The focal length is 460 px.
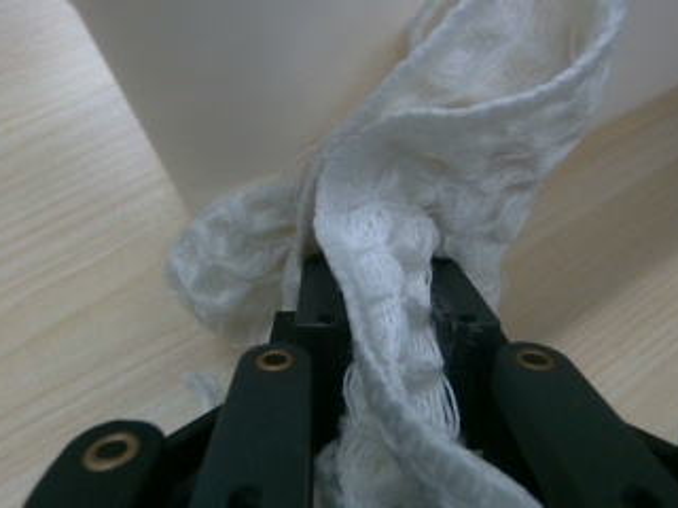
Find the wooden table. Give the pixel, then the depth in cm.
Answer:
(5, 212), 18.4 cm

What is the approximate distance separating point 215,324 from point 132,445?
0.07 m

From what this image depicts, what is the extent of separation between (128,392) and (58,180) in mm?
103

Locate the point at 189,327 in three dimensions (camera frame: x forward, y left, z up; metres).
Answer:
(0.153, 0.050, -0.024)

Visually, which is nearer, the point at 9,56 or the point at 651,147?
the point at 651,147

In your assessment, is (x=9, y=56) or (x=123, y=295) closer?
(x=123, y=295)

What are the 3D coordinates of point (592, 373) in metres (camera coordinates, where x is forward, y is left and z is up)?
(0.138, -0.076, -0.036)

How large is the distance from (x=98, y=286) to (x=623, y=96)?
21.7cm

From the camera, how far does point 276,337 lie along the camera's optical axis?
85 mm

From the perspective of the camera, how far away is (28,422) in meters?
0.14

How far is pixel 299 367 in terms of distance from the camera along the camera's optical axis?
70 mm

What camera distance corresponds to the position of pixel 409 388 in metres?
0.08

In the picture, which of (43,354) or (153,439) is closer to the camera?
(153,439)

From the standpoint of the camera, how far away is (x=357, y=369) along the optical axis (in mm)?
79

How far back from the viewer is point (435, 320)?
0.284ft

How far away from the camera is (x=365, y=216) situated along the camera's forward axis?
3.65 inches

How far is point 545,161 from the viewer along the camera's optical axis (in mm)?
99

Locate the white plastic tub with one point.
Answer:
[240, 85]

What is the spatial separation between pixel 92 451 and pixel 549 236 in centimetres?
15.5
